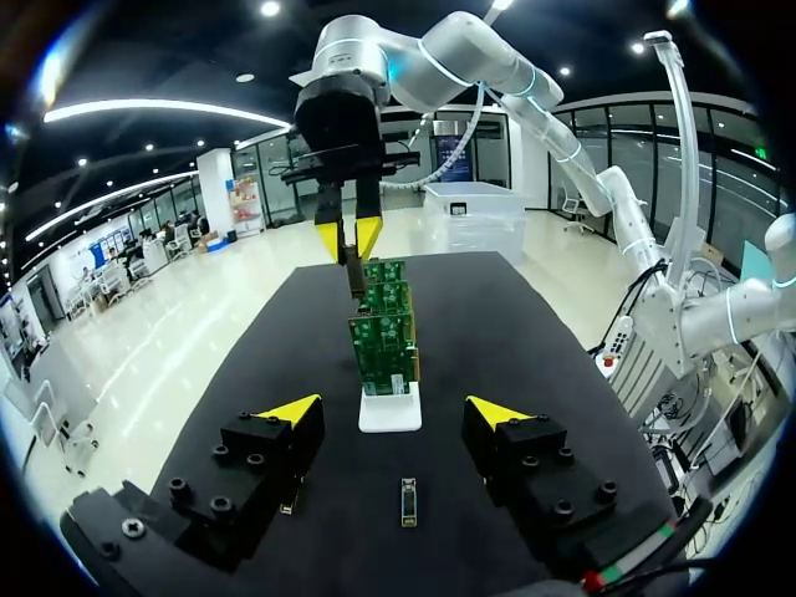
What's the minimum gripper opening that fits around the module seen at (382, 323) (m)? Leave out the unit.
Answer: 0.065
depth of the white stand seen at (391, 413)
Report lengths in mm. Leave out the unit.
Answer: 321
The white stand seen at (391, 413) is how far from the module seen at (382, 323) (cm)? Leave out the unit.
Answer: 13.7
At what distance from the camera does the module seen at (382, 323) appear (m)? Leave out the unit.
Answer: 0.263
